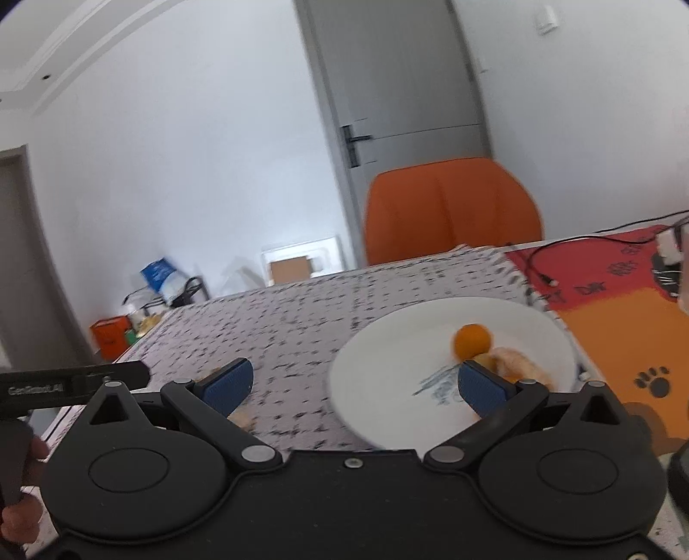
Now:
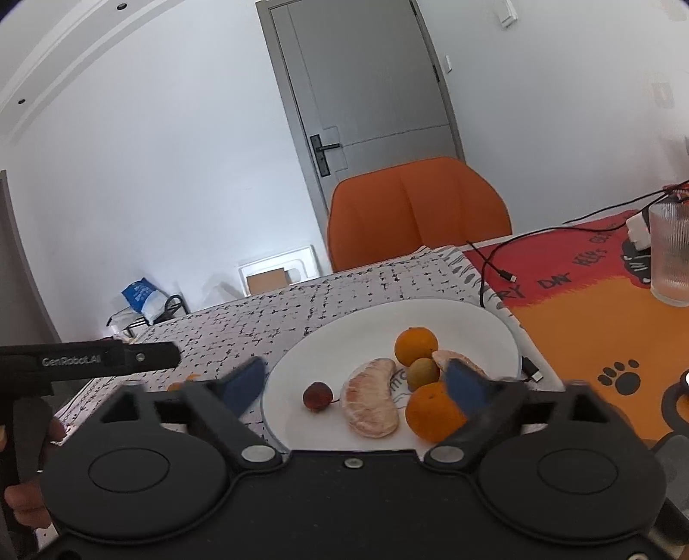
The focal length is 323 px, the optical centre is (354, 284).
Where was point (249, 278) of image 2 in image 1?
[272, 264]
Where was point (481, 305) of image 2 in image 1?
[529, 306]
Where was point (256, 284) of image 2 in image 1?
[278, 271]
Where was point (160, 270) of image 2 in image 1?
[180, 252]
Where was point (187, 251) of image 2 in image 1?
[210, 234]
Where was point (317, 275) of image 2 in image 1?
[342, 265]
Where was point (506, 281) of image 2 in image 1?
[545, 285]
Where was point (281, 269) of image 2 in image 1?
[304, 257]
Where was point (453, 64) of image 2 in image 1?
[488, 65]
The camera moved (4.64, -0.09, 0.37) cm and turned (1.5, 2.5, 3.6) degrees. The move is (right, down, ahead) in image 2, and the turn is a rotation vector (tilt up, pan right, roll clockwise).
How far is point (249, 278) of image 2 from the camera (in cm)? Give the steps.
In image 1: (272, 264)
Lens distortion: small
With the camera's turn undone = (272, 264) rotated by (-1.5, -2.5, -3.6) degrees = (256, 278)
Shift in x = 256 − 249 = 7 px, too small to triangulate
Depth ≈ 182.2 cm
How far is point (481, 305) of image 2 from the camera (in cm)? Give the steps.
In image 1: (529, 306)
Lens distortion: too large to triangulate
Depth ≈ 33.6 cm
